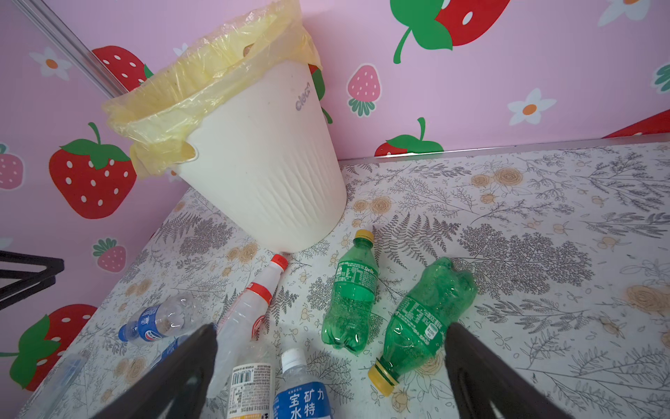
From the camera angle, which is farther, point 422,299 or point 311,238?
point 311,238

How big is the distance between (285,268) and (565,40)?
20.89 inches

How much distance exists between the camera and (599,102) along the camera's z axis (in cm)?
36.5

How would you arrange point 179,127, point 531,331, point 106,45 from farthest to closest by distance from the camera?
point 106,45 > point 531,331 > point 179,127

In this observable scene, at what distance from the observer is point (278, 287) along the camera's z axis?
421 mm

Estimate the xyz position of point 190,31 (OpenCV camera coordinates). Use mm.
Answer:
(-283, -326, 474)

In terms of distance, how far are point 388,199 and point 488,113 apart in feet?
0.75

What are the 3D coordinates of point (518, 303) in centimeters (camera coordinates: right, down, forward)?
(23.0, 11.5, 28.9)

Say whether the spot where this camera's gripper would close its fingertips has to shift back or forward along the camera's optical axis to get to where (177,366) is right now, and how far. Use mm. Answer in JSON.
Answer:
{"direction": "back", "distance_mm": 22}

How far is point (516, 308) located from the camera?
0.29 meters

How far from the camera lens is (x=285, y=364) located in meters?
0.30

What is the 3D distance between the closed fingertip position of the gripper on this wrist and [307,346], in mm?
291

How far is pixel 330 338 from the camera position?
29.4cm

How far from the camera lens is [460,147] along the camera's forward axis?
0.49 m

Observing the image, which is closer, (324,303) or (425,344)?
(425,344)

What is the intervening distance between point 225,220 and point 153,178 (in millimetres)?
333

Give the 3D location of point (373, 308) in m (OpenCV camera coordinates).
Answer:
(0.063, 0.144, 0.346)

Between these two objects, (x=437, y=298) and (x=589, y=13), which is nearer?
(x=437, y=298)

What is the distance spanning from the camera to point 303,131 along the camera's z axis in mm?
320

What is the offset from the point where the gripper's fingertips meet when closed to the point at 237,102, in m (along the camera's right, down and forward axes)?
(-0.095, -0.149, 0.149)

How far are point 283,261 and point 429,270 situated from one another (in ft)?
0.81

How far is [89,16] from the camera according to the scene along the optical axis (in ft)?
1.67

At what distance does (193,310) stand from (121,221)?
40.1cm

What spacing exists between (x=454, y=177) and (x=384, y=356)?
31.2 centimetres

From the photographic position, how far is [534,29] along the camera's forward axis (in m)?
0.33

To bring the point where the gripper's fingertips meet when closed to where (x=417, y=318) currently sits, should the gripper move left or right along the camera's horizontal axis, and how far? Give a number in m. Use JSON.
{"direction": "right", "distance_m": 0.098}

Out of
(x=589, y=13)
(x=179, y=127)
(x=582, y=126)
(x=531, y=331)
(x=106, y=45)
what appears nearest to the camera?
(x=179, y=127)
